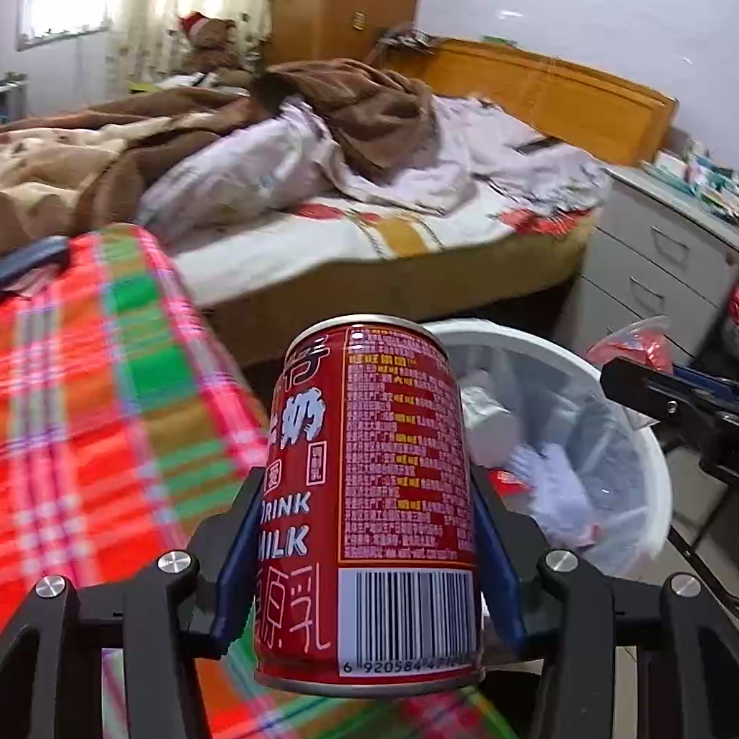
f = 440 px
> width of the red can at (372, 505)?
Around 4.7 cm
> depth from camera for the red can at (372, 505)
Around 8.4 cm
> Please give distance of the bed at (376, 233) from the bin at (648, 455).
Around 59.6 cm
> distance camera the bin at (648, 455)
Around 26.8 cm
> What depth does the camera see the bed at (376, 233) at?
Around 75.1 cm
